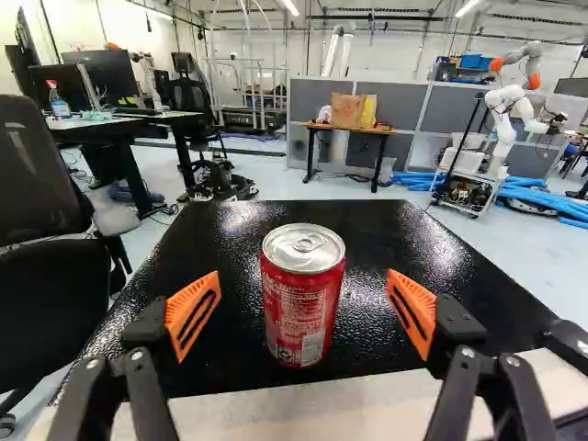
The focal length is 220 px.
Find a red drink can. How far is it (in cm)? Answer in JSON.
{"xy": [301, 307], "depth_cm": 14.3}
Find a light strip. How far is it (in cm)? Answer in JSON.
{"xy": [303, 408], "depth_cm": 15.0}
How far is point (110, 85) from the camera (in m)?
1.648
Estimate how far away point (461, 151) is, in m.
2.204
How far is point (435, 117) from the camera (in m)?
2.597
